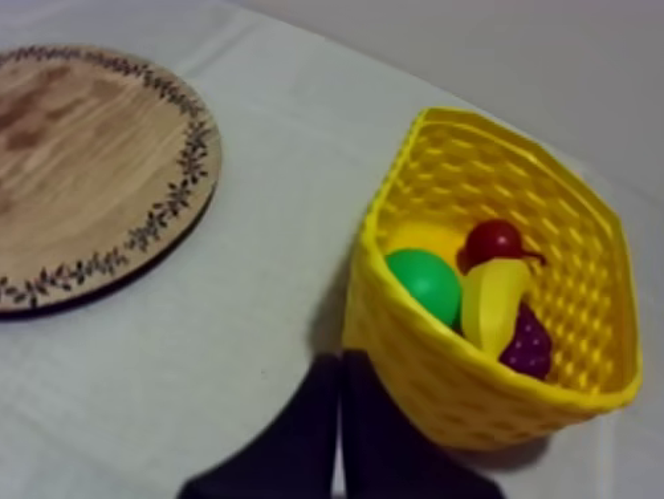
Nearer to camera: the small red fruit located at (493, 239), or the banana located at (493, 303)? Answer in a sentence.
Checking the small red fruit located at (493, 239) against the banana located at (493, 303), the one with less depth is the banana.
What is the depth value of the point at (105, 228) in m? Answer in a sentence.
Relative to the camera, the point at (105, 228) sits at a depth of 0.310 m.
Looking at this photo, what's the depth of the green fruit located at (427, 282) in m? Answer in a sentence.
Along the camera's viewing axis, the green fruit located at (427, 282) is 0.295 m out.
